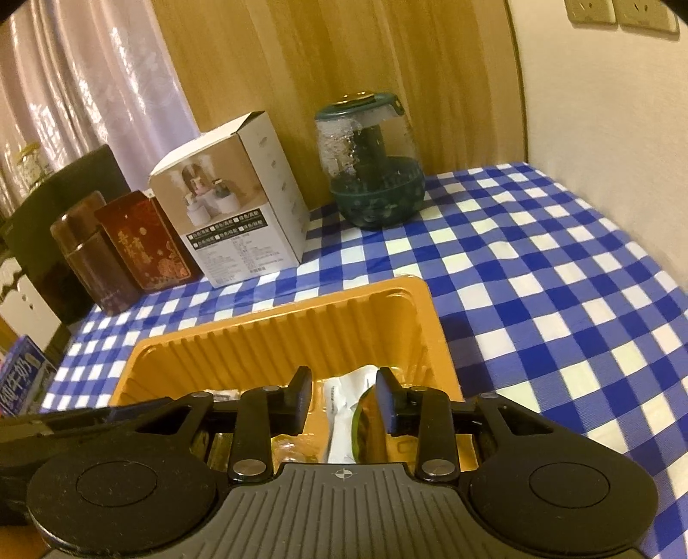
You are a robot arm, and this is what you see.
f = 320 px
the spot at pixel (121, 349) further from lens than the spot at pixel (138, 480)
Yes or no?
Yes.

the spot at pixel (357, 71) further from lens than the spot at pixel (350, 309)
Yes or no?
Yes.

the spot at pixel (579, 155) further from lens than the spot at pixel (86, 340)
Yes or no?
No.

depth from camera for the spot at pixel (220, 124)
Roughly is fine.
Approx. 40cm.

